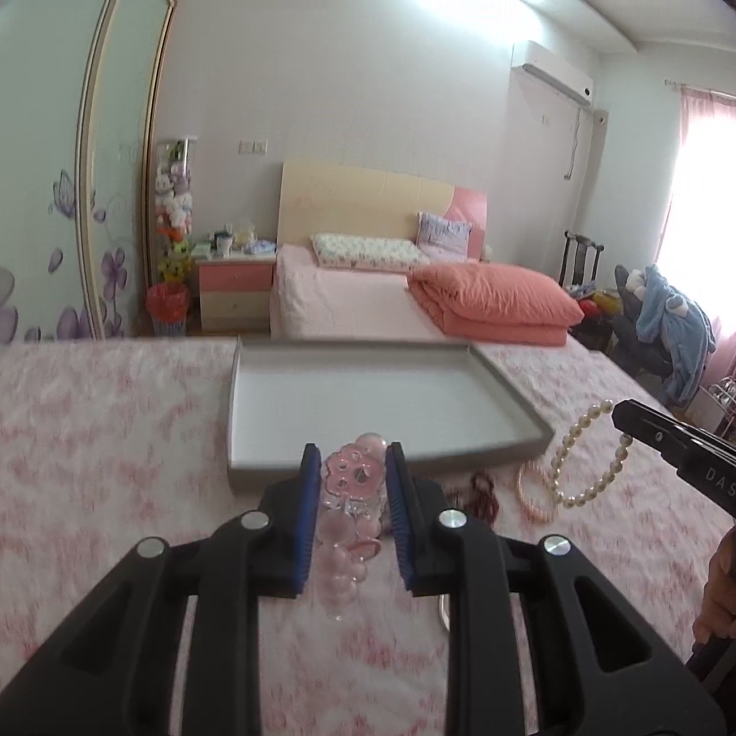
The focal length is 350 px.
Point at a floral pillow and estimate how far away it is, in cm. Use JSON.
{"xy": [337, 251], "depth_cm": 182.3}
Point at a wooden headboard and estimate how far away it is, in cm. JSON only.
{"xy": [321, 197], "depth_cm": 200.1}
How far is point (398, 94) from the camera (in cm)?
176.7
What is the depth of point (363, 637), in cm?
17.3
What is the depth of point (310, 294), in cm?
150.1
